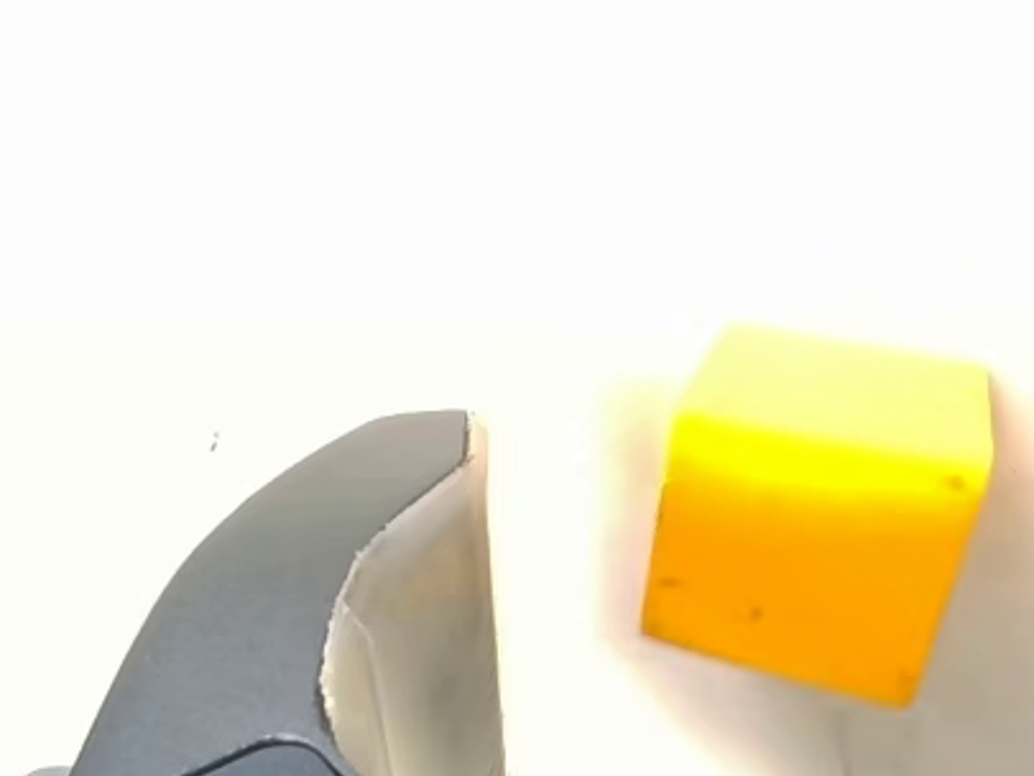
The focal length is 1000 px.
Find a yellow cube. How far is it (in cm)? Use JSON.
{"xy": [831, 463], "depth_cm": 12.9}
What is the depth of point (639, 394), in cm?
17.8
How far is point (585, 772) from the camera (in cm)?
22.3
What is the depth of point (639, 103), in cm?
15.6
